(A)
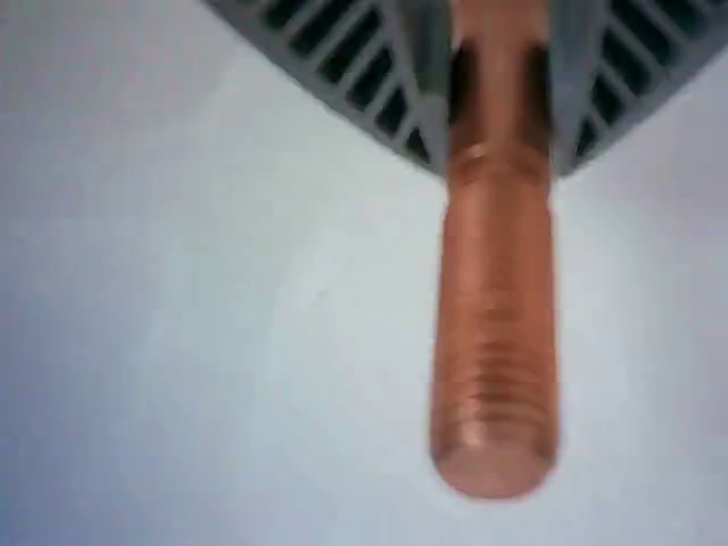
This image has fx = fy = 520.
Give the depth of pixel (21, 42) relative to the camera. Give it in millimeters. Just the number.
108
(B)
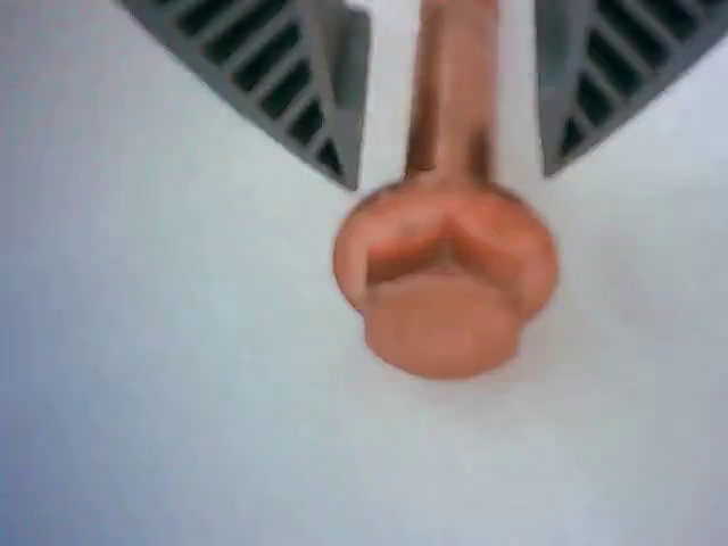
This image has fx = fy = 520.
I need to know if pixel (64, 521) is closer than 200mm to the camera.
no
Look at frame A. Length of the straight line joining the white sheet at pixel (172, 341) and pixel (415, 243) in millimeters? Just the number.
79
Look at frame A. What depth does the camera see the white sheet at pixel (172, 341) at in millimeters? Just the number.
152
